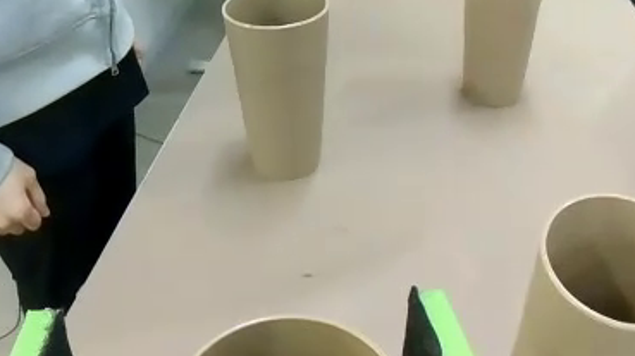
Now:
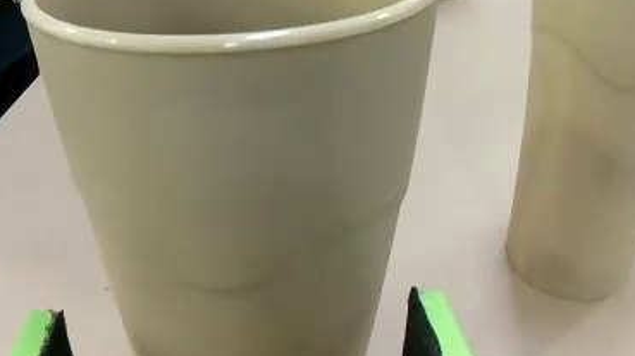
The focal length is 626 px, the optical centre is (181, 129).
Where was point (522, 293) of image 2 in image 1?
out of view
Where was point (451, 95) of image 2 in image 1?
[491, 245]
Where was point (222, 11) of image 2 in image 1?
out of view
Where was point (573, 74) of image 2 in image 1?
out of view
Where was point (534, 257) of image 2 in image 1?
out of view
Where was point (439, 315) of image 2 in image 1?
on the gripper
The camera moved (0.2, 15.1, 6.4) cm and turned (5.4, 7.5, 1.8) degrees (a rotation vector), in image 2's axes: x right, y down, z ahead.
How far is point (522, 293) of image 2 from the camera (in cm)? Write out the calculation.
Match in image 1: out of view, so can't triangulate
Estimated depth ~ 24.3 cm
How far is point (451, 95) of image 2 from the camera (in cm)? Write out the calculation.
Match in image 1: (491, 245)
Lens distortion: too large to triangulate
Estimated depth ~ 40.3 cm
